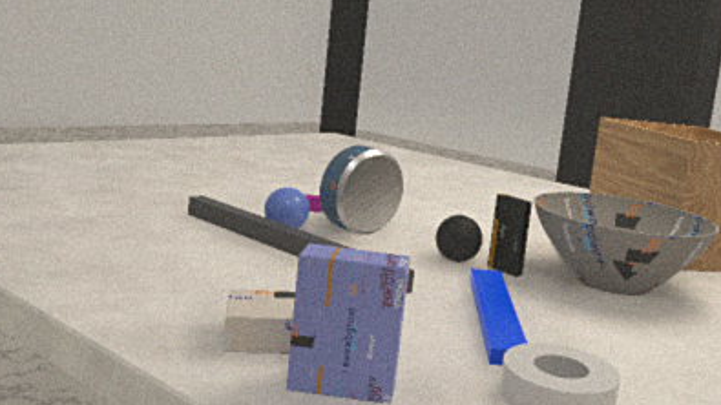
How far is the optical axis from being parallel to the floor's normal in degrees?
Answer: 78°
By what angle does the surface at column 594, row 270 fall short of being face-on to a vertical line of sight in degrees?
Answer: 49°
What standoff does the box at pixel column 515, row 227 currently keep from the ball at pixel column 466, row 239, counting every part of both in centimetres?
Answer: 0.7 centimetres
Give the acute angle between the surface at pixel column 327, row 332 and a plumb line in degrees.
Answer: 0°
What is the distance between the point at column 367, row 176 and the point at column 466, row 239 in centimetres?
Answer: 12.3 centimetres
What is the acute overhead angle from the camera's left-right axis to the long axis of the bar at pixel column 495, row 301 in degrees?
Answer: 86°
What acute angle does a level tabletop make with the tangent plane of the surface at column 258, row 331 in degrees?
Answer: 90°
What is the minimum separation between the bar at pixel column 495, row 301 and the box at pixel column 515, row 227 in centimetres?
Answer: 2.9 centimetres
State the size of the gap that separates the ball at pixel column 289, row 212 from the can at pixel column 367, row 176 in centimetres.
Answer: 1.1 centimetres
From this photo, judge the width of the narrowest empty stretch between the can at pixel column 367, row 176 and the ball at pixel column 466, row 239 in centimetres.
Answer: 7.7 centimetres
